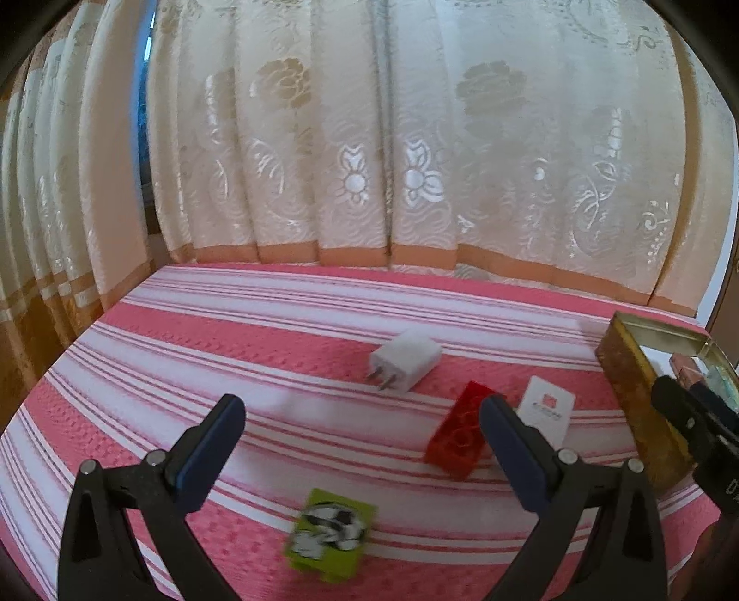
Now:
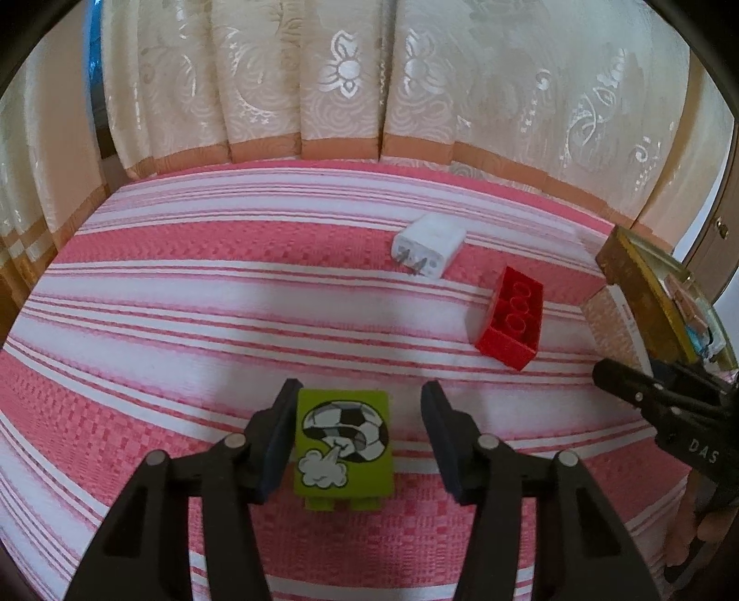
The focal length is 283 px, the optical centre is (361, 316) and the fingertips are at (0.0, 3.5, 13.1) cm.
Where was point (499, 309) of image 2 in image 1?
[448, 423]
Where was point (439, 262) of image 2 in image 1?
[405, 378]
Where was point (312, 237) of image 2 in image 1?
[308, 348]
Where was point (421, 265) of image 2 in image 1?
[391, 380]
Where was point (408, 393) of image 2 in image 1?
[353, 487]
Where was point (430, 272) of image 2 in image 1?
[398, 386]
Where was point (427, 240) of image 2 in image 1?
[397, 358]
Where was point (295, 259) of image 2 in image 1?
[290, 366]
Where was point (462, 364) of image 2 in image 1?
[408, 469]
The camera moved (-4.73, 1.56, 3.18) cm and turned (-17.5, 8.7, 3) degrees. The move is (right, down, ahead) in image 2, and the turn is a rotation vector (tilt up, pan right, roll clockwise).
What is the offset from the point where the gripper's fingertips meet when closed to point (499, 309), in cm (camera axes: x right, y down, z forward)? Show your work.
Same point in image 1: (448, 423)
Lens distortion: small
With the camera's turn undone = (448, 423) rotated by (17.5, -8.7, -3) degrees = (401, 327)
Disparity in x = 401 − 499 = -98 px
Pixels from centre = 401 − 361 = 40 px
Depth = (focal length × move right − pixels from centre × move ahead) / disparity = (283 × (-4.73) − 40 × 3.18) / (-98) = (-1338.59 − 127.2) / (-98) = -1465.79 / (-98) = 15.0 cm
Right of the camera ≈ 8.0 cm
Down from the camera ≈ -0.4 cm
From the fingertips = (right, down, depth) − fingertips = (8.0, -0.4, 15.0) − (0.0, 3.5, 13.1) = (8.0, -3.9, 1.9) cm
If I closed now, would that point be between the fingertips? no
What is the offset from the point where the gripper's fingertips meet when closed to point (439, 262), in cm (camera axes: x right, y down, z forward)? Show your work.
Same point in image 1: (405, 378)
Lens distortion: small
With the camera's turn undone = (405, 378) rotated by (17.5, -8.7, -3) degrees = (362, 289)
Disparity in x = 362 − 439 = -77 px
Pixels from centre = 362 − 361 = 1 px
Depth = (focal length × move right − pixels from centre × move ahead) / disparity = (283 × (-4.73) − 1 × 3.18) / (-77) = (-1338.59 − 3.18) / (-77) = -1341.77 / (-77) = 17.4 cm
Right of the camera ≈ 5.0 cm
Down from the camera ≈ -3.4 cm
From the fingertips = (right, down, depth) − fingertips = (5.0, -3.4, 17.4) − (0.0, 3.5, 13.1) = (5.0, -6.9, 4.3) cm
If I closed now, would that point be between the fingertips? no
